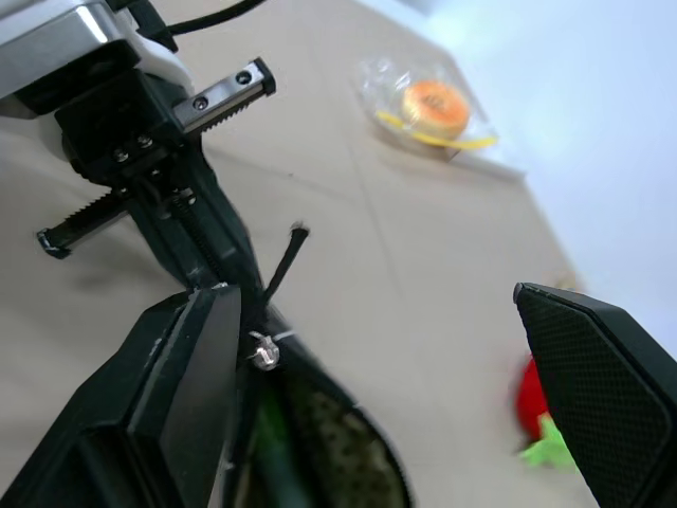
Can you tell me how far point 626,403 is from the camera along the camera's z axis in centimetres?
6.4

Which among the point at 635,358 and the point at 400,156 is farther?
the point at 400,156

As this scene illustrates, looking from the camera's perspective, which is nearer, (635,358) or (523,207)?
(635,358)

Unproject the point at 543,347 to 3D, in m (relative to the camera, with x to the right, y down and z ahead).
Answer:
(0.046, 0.021, 0.091)

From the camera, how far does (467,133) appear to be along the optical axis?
0.581 metres

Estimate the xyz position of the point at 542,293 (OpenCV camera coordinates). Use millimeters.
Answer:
(46, 9, 92)

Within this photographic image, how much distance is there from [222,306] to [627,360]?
0.072 m

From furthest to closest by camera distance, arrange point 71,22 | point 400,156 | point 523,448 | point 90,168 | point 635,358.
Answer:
point 400,156
point 523,448
point 90,168
point 71,22
point 635,358

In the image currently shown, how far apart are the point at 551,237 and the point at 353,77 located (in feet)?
1.297

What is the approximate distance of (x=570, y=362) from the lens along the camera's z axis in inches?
3.14

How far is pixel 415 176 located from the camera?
510mm

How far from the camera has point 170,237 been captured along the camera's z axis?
163 mm

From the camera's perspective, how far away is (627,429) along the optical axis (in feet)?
0.210

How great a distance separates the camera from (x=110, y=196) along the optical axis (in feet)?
0.556

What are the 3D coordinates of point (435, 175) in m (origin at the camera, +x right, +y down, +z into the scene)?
(0.130, -0.101, 0.540)

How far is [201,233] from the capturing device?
0.531 feet

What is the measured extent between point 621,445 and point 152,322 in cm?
7.9

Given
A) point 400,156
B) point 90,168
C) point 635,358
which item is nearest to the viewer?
point 635,358

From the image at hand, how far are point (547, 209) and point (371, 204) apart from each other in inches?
16.09

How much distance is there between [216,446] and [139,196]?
0.394ft

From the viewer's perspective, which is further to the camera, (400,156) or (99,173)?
(400,156)

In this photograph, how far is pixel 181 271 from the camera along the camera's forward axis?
160 mm

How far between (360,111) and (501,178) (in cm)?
28.7
